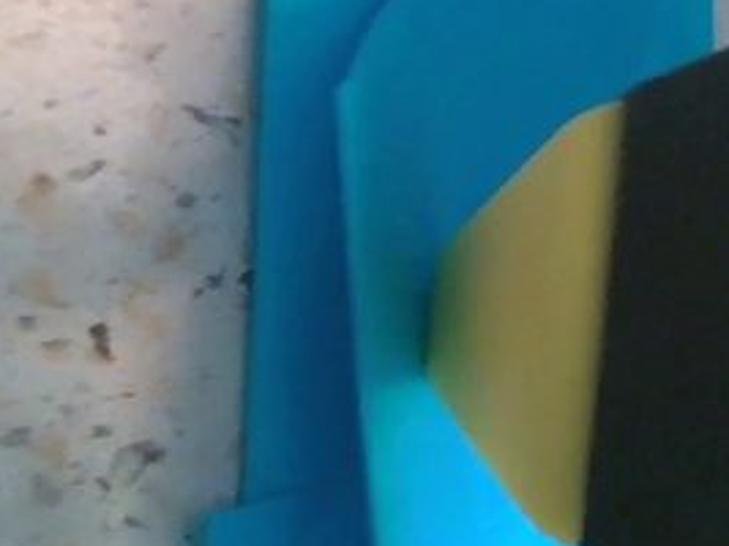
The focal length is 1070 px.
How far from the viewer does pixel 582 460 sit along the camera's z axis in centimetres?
8.2

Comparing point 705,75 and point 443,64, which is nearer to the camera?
point 705,75

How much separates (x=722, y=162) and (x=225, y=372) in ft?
0.193

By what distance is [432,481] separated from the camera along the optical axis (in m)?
0.123

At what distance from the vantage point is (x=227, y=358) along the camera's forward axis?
0.115 metres

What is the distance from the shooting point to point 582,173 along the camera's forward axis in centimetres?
8.4

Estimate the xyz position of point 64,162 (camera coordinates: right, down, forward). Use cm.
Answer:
(-2.7, -1.0, 10.6)

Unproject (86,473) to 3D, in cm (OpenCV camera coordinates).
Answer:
(-2.6, 1.9, 10.4)

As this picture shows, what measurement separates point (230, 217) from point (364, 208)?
0.046 feet

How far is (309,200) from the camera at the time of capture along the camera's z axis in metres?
0.122

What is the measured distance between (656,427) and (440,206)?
53mm

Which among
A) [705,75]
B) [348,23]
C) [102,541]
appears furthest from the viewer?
[348,23]

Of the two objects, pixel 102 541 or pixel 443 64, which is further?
pixel 443 64

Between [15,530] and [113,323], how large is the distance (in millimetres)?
21

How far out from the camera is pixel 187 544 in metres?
0.109

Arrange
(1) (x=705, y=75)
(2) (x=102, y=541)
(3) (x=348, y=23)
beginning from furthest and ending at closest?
1. (3) (x=348, y=23)
2. (2) (x=102, y=541)
3. (1) (x=705, y=75)

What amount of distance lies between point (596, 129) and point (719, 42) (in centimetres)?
11.3

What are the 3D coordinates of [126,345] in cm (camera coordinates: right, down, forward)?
(-2.3, 0.7, 10.8)

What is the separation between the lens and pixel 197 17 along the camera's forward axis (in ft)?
0.383

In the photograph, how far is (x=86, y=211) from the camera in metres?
0.107

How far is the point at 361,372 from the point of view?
0.116 meters
